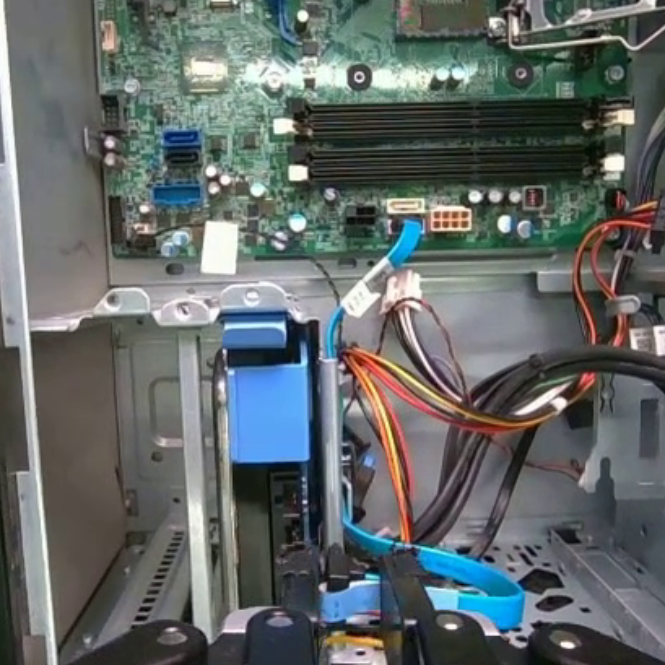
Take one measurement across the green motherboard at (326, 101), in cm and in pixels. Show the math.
Physical size ≈ 23.4 cm
Endpoints: (103, 101), (615, 101)
Size in pixels = 615 - 103 = 512 px
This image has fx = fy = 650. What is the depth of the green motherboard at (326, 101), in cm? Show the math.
Distance = focal length × physical size / size in pixels = 650 × 23.4 / 512 = 29.7 cm
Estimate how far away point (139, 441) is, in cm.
33.2
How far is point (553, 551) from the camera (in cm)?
32.1
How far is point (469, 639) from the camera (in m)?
0.104
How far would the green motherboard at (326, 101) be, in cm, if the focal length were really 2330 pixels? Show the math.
Distance = focal length × physical size / size in pixels = 2330 × 23.4 / 512 = 106.5 cm
